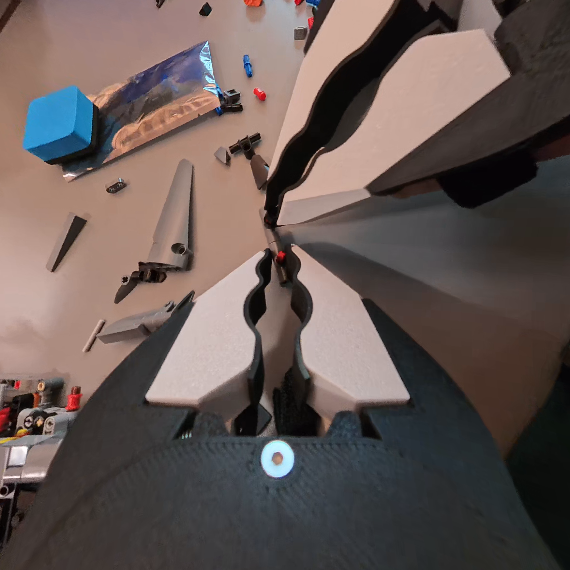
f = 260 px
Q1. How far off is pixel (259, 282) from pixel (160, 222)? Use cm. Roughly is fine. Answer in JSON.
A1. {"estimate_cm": 11}

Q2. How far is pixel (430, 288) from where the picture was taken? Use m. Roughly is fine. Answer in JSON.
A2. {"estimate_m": 0.14}

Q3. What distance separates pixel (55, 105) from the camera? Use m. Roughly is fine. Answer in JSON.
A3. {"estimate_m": 0.20}

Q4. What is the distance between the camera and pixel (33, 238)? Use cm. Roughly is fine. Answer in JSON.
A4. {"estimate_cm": 21}

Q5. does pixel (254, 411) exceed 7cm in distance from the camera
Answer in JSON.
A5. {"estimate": true}

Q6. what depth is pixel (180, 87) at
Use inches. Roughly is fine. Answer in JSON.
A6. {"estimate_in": 8}

